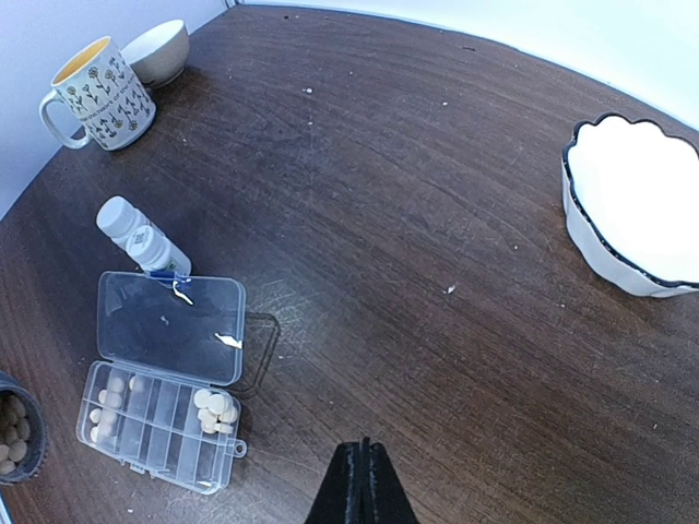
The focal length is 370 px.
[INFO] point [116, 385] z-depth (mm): 223
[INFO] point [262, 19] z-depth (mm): 484
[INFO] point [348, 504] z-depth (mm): 64
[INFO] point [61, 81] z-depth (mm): 274
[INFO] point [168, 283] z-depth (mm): 232
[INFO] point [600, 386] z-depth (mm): 175
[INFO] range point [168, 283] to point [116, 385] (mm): 91
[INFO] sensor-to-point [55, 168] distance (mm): 409
